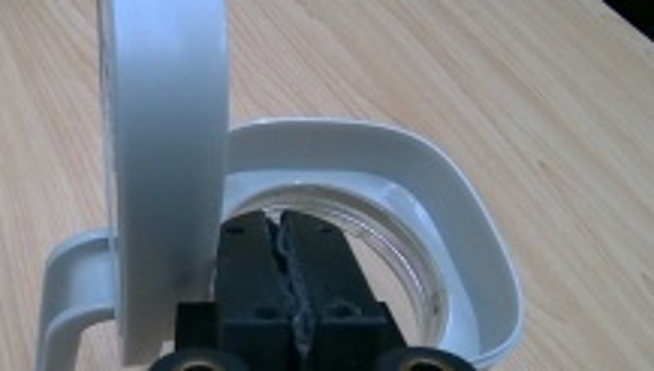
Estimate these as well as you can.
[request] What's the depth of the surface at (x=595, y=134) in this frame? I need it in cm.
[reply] The camera is 40.8 centimeters from the surface at (x=595, y=134).
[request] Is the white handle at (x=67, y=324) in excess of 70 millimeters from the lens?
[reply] Yes.
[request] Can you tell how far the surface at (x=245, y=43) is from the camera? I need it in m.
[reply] Maybe 0.371 meters.
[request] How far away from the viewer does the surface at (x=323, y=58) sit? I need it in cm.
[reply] I'd estimate 38.3 centimeters.
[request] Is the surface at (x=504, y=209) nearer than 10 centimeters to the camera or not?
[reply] No.
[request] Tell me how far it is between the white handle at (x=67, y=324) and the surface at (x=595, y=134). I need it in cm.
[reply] Around 34.5 centimeters, point to point.
